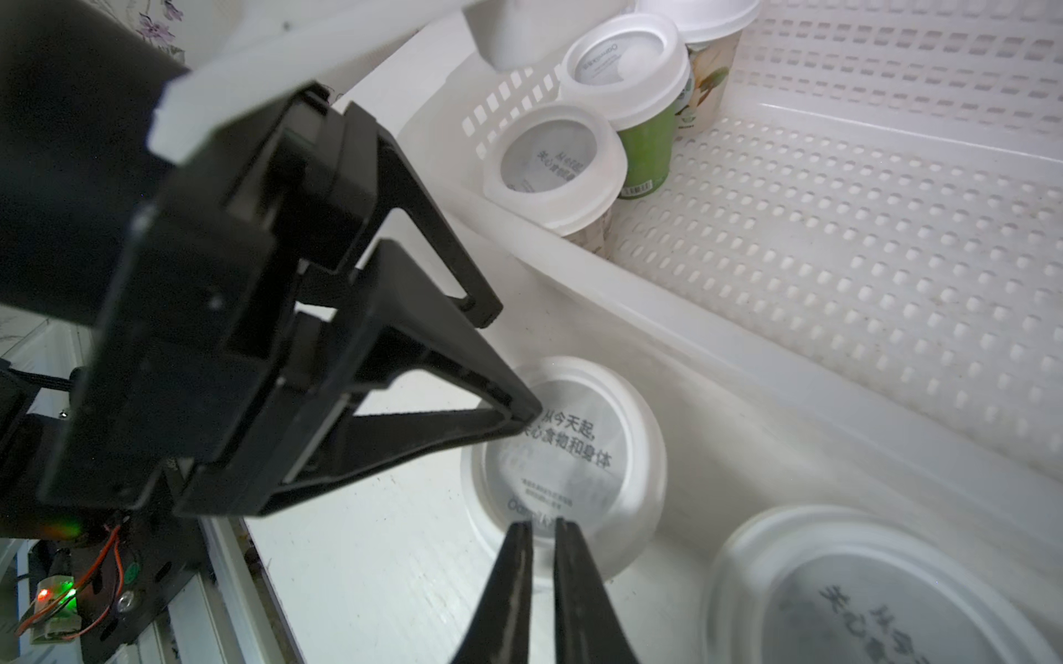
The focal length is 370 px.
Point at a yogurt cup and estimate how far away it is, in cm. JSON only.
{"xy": [555, 162], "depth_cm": 18.7}
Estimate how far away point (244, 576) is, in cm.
21.9
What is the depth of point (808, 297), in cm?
20.3
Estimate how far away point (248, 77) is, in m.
0.062
